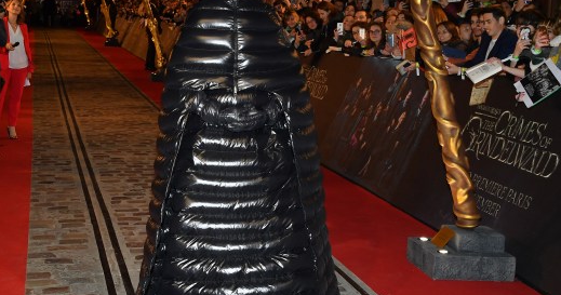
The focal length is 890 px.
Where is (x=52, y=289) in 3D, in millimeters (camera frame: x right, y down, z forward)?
(-1710, 1063, 6637)

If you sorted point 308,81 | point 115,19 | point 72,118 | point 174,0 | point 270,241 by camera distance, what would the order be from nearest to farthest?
point 270,241 < point 308,81 < point 72,118 < point 174,0 < point 115,19

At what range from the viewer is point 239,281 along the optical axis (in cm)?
503

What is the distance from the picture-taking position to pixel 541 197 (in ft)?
23.9

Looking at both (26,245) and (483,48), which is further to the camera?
(483,48)

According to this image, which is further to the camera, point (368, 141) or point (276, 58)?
point (368, 141)

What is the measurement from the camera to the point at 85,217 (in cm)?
885

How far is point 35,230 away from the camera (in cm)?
831

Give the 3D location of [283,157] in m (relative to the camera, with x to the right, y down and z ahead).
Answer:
(0.02, 0.06, 5.12)

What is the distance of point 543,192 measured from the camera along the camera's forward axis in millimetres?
7270

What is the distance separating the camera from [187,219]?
5006 mm

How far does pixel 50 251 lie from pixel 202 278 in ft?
9.93

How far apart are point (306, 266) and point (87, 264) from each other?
2.76 metres

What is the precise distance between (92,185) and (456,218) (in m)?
4.67

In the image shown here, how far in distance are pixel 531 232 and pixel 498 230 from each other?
546 millimetres

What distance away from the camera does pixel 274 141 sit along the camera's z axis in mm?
5114

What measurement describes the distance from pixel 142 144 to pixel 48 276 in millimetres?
6538

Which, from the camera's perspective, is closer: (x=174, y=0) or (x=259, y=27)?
(x=259, y=27)

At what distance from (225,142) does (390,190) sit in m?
5.25

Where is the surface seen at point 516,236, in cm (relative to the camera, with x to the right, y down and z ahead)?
(195, 73, 752)

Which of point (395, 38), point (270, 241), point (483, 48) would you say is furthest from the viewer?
point (395, 38)

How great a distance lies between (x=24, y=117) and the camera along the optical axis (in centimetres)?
1598

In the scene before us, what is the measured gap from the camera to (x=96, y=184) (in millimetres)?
10448
